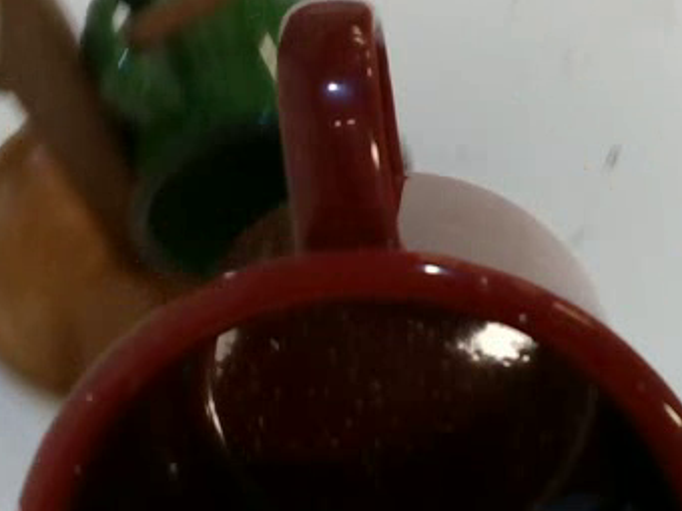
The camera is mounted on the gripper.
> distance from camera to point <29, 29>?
Maybe 334 mm.
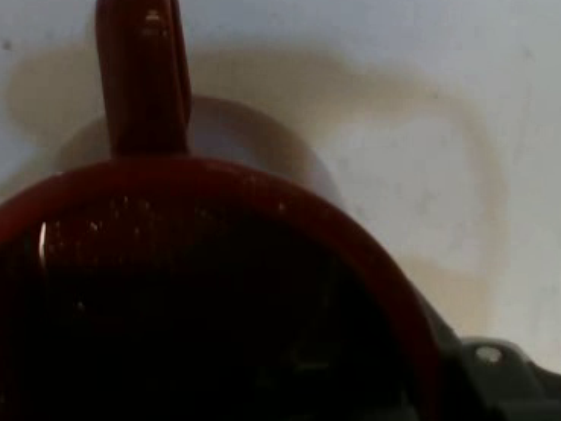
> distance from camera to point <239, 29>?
Maybe 243 mm.
